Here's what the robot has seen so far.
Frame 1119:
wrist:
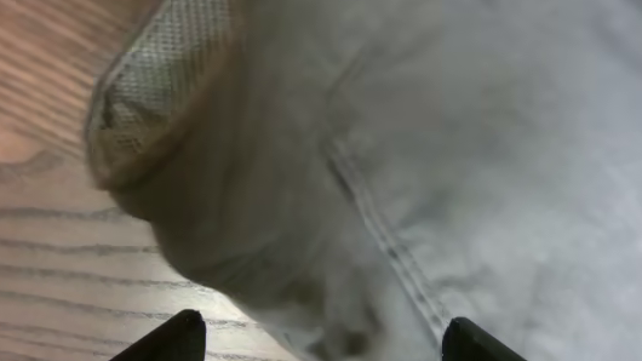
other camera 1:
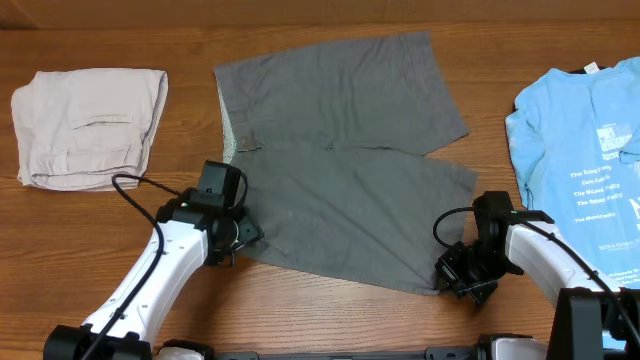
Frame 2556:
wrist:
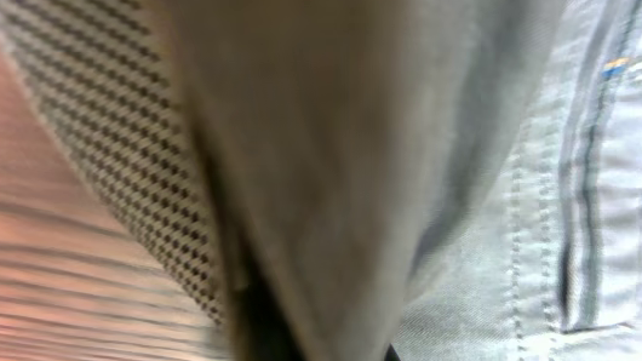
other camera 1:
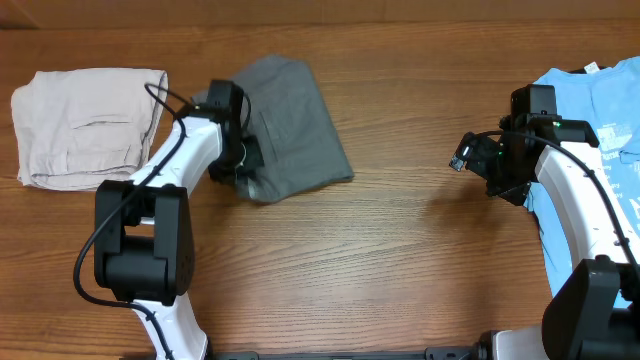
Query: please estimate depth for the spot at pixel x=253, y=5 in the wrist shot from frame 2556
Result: 8.5 cm
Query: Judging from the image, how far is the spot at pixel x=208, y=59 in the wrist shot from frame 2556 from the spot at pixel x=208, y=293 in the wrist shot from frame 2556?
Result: 6.2 cm
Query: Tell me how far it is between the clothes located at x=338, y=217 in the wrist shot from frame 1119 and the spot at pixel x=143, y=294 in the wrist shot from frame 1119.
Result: 7.0 cm
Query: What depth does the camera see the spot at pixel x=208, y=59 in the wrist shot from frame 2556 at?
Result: 8.7 cm
